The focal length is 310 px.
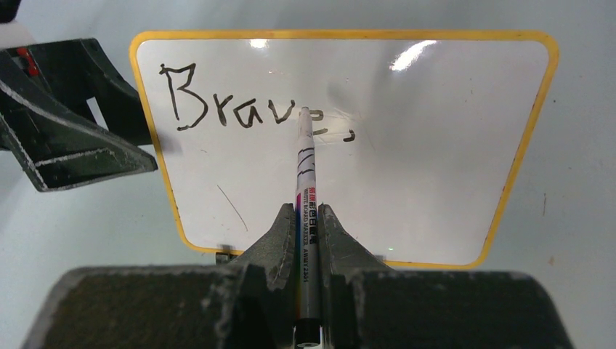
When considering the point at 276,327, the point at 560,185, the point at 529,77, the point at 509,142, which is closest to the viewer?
the point at 276,327

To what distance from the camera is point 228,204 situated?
0.286 meters

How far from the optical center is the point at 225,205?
0.944 feet

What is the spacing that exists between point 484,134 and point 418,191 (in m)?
0.064

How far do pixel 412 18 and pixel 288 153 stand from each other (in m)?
0.303

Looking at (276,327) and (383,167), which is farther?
(383,167)

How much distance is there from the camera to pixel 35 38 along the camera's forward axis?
485 mm

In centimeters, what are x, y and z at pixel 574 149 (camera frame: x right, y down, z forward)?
(29.2, -2.9, 34.2)

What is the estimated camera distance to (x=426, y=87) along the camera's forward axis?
212 millimetres

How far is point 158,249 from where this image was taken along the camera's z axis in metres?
0.352

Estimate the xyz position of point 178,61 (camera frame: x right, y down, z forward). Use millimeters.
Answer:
(-95, -83, 224)

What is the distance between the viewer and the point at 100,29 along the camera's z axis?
0.479 metres

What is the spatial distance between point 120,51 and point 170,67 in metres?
0.312

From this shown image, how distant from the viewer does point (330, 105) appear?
0.745ft

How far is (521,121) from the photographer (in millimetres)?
216

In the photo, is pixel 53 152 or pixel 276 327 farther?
pixel 53 152

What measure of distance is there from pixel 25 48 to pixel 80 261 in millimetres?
234

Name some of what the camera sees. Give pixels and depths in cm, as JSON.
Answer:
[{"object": "whiteboard marker", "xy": [305, 182], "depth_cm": 14.3}]
